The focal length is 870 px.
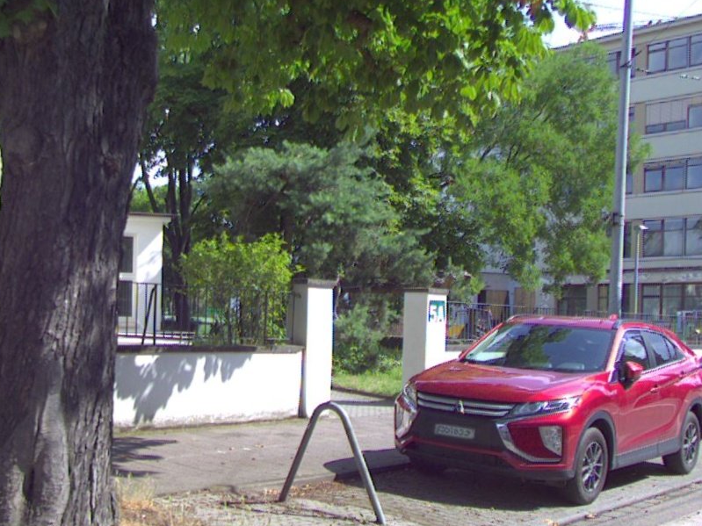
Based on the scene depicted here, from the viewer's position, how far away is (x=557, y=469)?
7795mm

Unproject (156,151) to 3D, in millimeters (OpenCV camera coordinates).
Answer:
(-6535, -3646, 28979)

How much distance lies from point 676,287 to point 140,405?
63.1m

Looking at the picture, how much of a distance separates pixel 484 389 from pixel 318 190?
14.0 metres

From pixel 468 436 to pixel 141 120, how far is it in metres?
4.37

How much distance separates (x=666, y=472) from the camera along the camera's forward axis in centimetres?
1008

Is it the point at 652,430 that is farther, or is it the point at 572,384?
the point at 652,430

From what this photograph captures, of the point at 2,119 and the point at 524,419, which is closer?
the point at 2,119

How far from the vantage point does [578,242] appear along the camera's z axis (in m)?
35.3

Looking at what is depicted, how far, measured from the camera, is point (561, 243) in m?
32.8

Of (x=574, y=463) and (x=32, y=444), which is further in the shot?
(x=574, y=463)

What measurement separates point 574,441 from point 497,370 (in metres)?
0.95

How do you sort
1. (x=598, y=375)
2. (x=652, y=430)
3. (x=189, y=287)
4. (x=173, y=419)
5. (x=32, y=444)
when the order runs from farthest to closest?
(x=189, y=287) → (x=173, y=419) → (x=652, y=430) → (x=598, y=375) → (x=32, y=444)

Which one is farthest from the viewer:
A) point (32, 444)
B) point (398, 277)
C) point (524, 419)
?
point (398, 277)

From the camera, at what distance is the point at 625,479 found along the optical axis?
960 centimetres

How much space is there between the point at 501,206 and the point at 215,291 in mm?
23055

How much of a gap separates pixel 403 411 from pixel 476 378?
2.79 ft

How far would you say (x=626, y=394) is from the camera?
8.71m

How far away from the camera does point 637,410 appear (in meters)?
8.89

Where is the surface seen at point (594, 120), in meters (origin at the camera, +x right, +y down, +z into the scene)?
(7.96, -4.53, 31.93)

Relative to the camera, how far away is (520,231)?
30.0 metres

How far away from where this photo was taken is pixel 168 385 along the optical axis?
10.5 m

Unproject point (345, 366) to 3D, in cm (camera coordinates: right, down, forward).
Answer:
(-15, 217, 1915)
